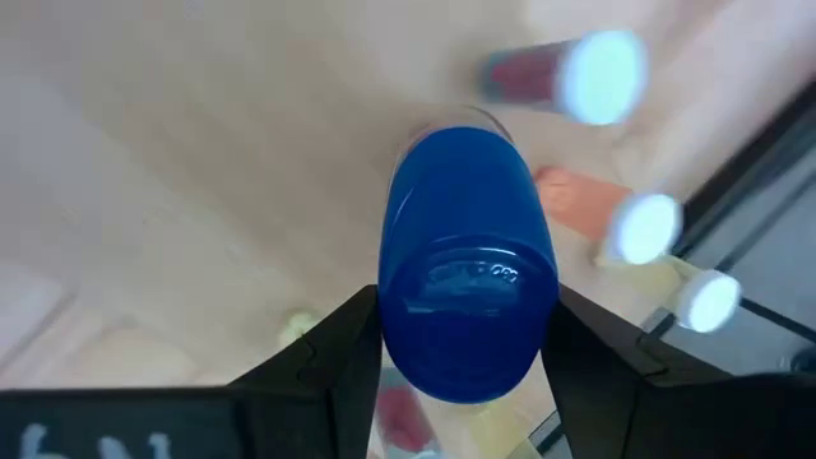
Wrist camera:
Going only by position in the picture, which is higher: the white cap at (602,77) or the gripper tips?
the white cap at (602,77)
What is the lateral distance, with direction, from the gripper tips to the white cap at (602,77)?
1.6in right
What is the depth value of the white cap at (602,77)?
~4.5in
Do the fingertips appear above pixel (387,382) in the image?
yes
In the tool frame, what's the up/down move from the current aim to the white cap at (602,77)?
2.2in up
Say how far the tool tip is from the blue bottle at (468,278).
~1.0in
